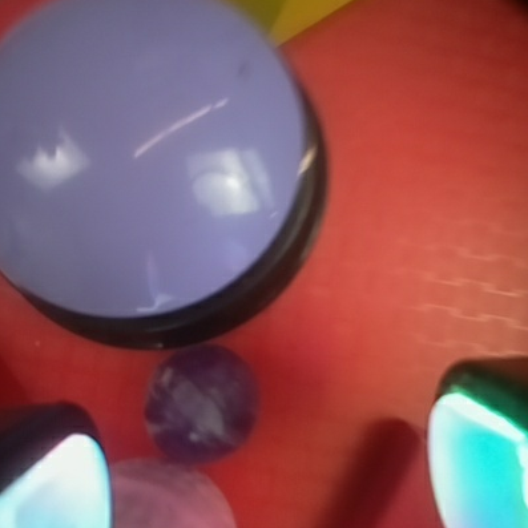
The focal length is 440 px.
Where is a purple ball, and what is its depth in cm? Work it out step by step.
Pixel: (204, 403)
Edge pixels: (201, 346), (201, 463)
Apparent span = 463 - 346 = 117 px
Physical span ≈ 2.4 cm
Distance = focal length × physical span / apparent span = 440 × 2.4 / 117 = 9.0 cm
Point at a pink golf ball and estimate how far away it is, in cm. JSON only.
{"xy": [170, 523], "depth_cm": 8.2}
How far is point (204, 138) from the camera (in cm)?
8.0
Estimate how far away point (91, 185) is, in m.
0.079
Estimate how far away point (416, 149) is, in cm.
12.4
